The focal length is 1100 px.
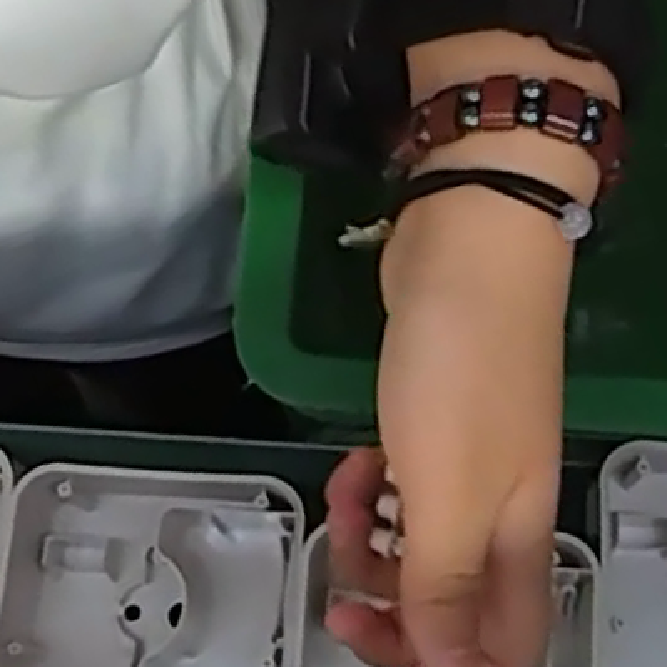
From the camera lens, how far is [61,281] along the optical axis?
0.39 metres

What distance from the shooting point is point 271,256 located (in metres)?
0.35

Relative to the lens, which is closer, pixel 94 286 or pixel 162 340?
pixel 94 286

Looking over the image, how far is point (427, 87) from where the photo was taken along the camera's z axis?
10.91 inches

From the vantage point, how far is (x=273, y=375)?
0.35 m

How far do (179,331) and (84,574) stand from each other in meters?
0.11

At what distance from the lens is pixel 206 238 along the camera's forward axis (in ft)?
1.34

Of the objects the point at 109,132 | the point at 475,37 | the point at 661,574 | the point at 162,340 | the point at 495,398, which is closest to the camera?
the point at 495,398

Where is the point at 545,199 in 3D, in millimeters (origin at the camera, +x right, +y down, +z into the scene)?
(48, -30, 246)

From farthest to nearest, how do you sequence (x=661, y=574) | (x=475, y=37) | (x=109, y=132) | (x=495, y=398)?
(x=661, y=574) > (x=109, y=132) > (x=475, y=37) > (x=495, y=398)

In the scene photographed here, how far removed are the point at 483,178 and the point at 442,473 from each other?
0.07 meters

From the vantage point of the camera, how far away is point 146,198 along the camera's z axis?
14.42 inches

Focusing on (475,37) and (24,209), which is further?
(24,209)

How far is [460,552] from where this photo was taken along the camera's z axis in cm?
23.4

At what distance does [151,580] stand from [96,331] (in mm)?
106

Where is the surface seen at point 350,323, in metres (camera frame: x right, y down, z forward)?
(0.005, -0.003, 0.345)

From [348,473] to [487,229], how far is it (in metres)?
0.08

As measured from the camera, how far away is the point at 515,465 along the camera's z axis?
0.24 m

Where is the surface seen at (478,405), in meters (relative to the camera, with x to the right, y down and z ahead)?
(0.031, 0.015, 0.231)

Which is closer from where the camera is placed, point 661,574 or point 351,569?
point 351,569

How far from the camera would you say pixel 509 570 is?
252 millimetres

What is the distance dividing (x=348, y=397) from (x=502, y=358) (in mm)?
110

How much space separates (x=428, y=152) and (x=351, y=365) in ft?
0.33
